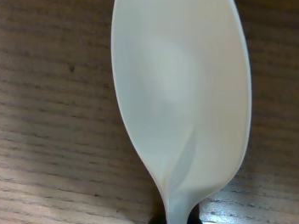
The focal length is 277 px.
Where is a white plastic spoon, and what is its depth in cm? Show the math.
Position in the image: (181, 92)
Edge pixels: (129, 136), (250, 122)
Size in pixels = sqrt((250 - 129)^2 + (136 - 122)^2) = 122 px
Real size ≈ 3.5 cm
Distance from the camera = focal length * real size / size in pixels = 277 * 3.5 / 122 = 7.9 cm
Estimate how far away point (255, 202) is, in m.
0.092
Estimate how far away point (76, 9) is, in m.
0.071
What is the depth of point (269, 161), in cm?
8.6
